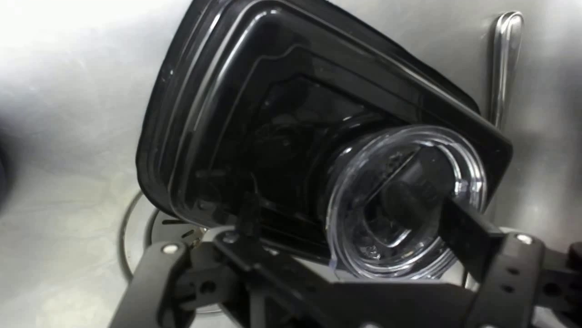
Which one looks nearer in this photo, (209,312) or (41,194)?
(41,194)

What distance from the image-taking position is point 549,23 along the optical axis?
0.761 feet

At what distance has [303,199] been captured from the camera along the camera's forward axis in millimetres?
181

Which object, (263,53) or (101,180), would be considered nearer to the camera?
(263,53)

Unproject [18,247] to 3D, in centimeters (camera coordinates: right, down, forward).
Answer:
(-14.9, 4.5, 18.3)

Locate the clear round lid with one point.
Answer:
(404,201)

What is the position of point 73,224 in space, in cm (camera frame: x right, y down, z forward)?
(-12.2, 3.3, 18.7)

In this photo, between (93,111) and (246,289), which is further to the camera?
(93,111)

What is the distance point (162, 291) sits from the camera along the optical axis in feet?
0.288

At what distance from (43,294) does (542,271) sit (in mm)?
243

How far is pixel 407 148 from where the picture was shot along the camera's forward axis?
17.2cm

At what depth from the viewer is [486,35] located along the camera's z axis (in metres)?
0.226

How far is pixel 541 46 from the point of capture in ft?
0.778

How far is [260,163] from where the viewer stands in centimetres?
16.7

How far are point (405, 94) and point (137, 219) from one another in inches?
6.56

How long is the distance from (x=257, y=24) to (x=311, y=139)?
6.0cm

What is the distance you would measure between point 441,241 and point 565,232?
0.148 meters

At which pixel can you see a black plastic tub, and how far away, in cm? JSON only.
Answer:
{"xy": [282, 114], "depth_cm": 16.2}

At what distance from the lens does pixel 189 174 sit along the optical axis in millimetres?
158
